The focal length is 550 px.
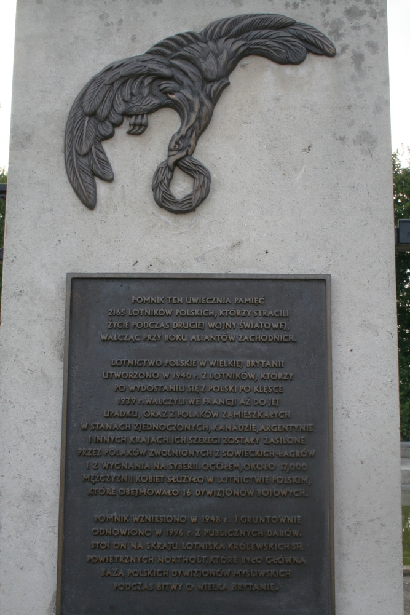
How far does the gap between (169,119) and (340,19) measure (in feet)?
4.56

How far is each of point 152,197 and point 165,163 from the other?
24cm

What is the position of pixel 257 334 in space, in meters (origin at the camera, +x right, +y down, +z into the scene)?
(0.34, 0.17, 3.58)

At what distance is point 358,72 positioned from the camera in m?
3.80

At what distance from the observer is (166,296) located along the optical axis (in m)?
3.62

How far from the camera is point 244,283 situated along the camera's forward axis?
11.9ft

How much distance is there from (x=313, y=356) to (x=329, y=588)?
4.56ft

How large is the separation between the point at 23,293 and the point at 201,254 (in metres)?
1.20

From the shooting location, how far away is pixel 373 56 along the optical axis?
12.5ft

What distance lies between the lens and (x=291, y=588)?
331 cm

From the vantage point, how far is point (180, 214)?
3.71 m

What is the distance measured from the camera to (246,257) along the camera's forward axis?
144 inches

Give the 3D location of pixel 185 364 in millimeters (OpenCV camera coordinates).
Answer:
(-123, 366, 3541)

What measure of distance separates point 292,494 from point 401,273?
15226 millimetres

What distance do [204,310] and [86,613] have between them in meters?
1.97

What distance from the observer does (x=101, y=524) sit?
338cm

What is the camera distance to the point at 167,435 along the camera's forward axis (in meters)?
3.48

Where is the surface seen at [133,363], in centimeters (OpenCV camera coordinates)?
(-46, 36, 354)
